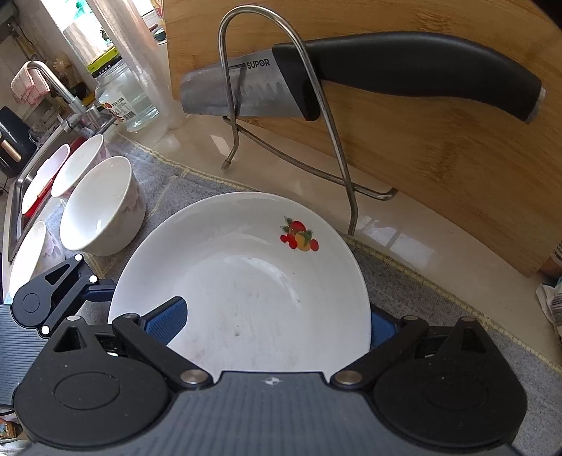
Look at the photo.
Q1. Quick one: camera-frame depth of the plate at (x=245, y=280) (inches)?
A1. roughly 7.0 in

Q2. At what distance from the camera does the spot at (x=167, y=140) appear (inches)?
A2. roughly 12.3 in

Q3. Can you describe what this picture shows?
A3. A black gripper is at a white plate with a small fruit design on a grey mat, with white cups, a knife, a wooden board and a sink around it.

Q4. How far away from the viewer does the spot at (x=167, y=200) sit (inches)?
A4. roughly 9.7 in

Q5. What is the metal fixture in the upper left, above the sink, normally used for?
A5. Running water into the sink

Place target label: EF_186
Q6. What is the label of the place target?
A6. The place target label is EF_186.

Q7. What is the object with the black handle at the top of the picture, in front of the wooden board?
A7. A kitchen knife

